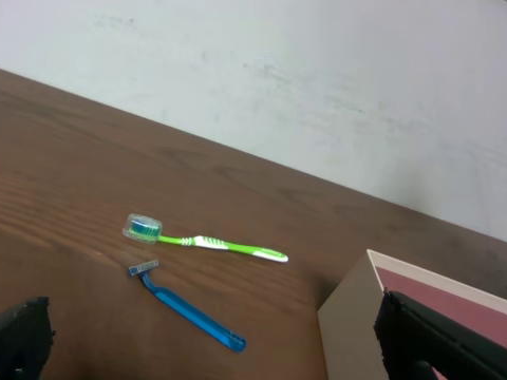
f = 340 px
To line the gripper up with the blue razor, it should move 1 cm to the right and 16 cm down.
The Euclidean distance from the gripper fingertips to the green toothbrush is 25 cm.
The axial distance from the jaws to the blue razor is 13 cm.
